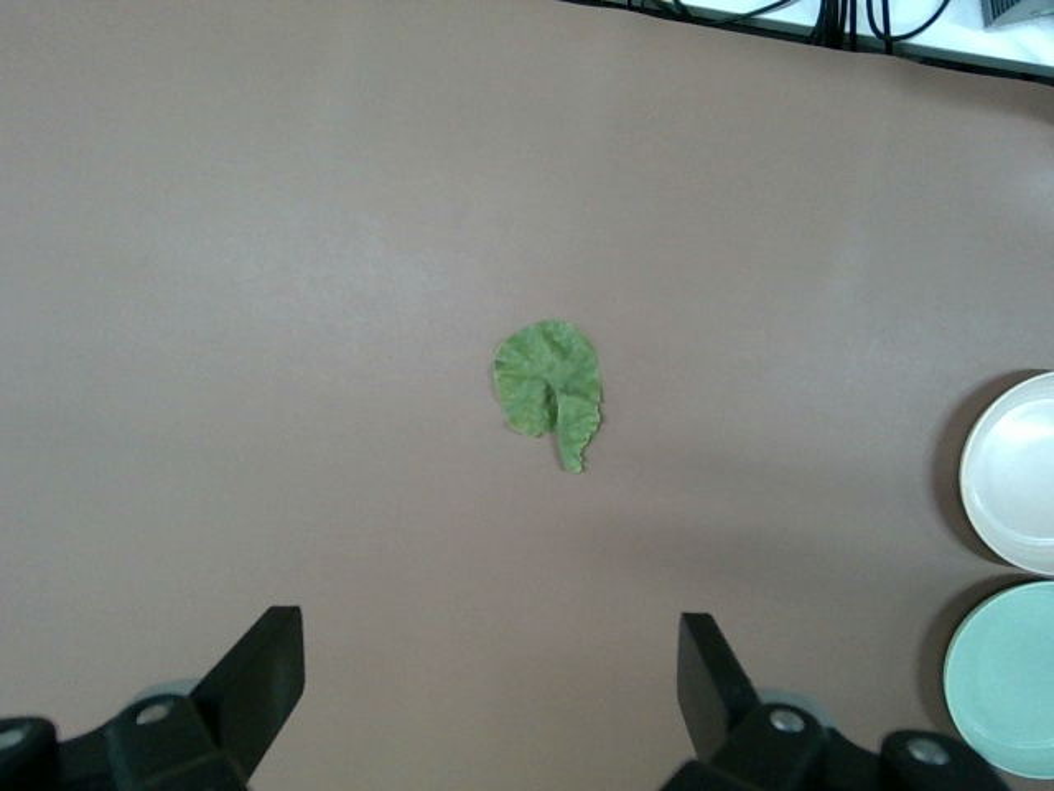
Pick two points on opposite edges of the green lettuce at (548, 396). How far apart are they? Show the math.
Real size: about 9.9 cm
Opposite edges: (499, 396), (600, 396)
Size in pixels = 600 - 499 = 101 px
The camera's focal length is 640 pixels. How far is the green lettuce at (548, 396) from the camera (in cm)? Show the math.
Distance from the camera = focal length * real size / size in pixels = 640 * 9.9 / 101 = 62.7 cm
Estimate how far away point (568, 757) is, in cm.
65.5
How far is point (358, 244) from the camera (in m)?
0.626
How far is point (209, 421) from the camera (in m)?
0.638
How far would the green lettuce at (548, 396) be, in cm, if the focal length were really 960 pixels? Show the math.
Distance from the camera = focal length * real size / size in pixels = 960 * 9.9 / 101 = 94.1 cm
